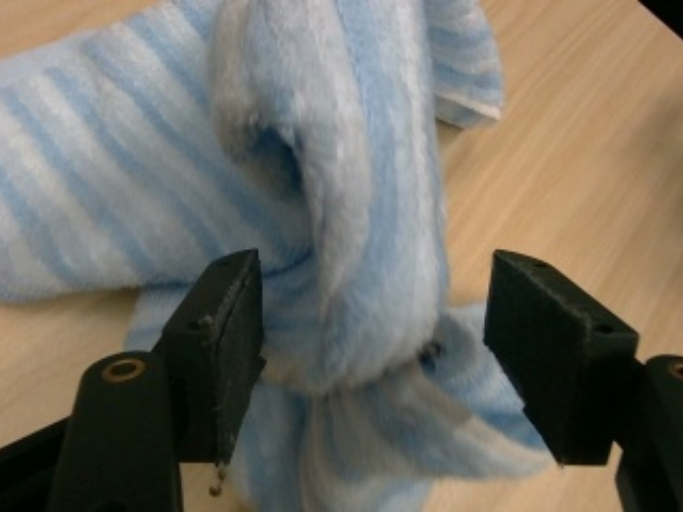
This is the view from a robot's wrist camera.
farther from camera: the surface at column 513, row 208 or the surface at column 534, row 56? Tell me briefly. The more distant is the surface at column 534, row 56.
Determine whether the surface at column 617, row 412 is positioned farther from the camera than the surface at column 229, row 478. (Y/N) N
how much further back is the surface at column 178, row 84 compared to the surface at column 568, row 348
Tell me briefly. Looks like 102 mm.
What's the 3D distance the surface at column 513, row 208 to the surface at column 617, row 412? Tell me briefly. My estimate is 159 mm.
What's the distance to the surface at column 56, row 261 from the camera position? Tell me briefly. It's 136 mm away.
